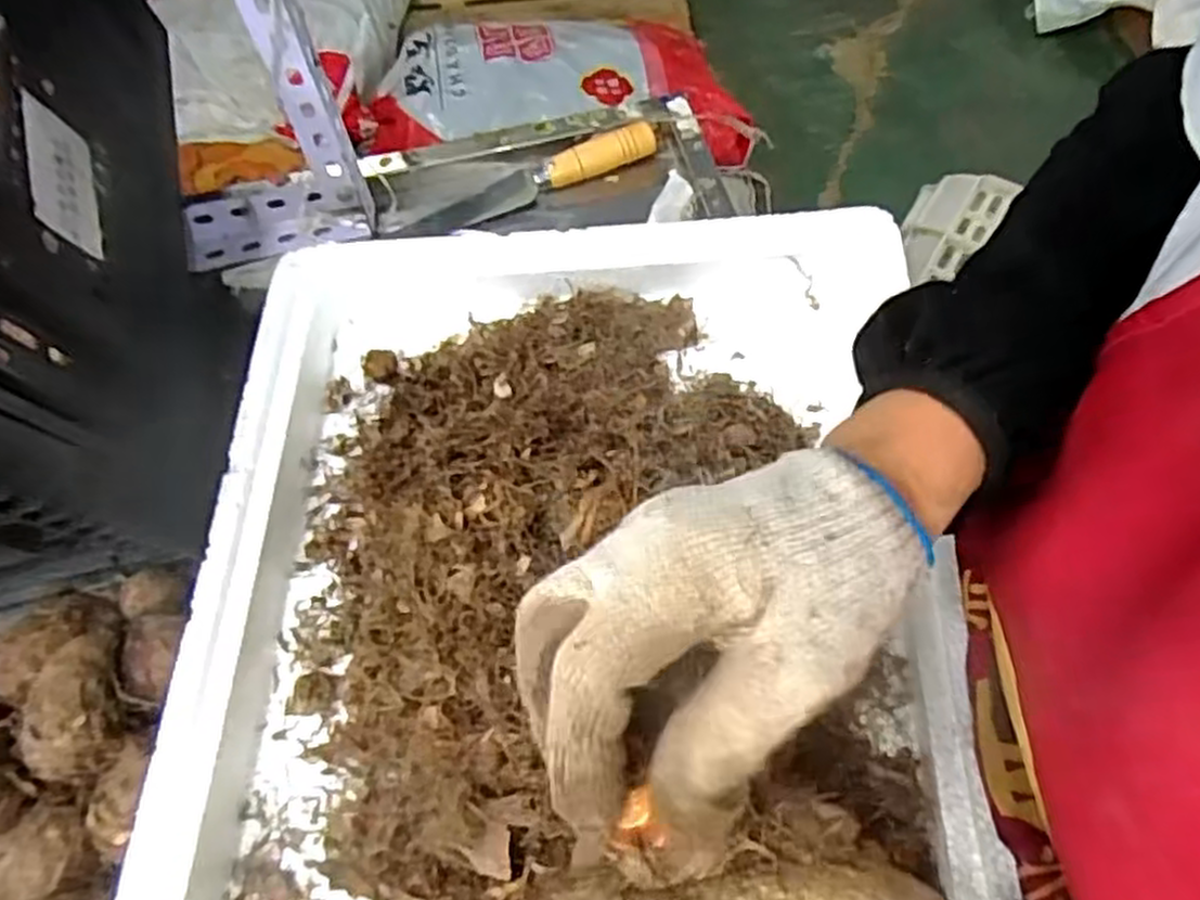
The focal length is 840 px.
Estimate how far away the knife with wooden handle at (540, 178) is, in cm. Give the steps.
Opposite edges: (386, 238), (659, 128)
Physical size: about 21.3 cm
Size in pixels = sqrt((659 - 386)^2 + (238 - 128)^2) = 294 px
Distance = focal length * physical size / size in pixels = 840 * 21.3 / 294 = 60.9 cm
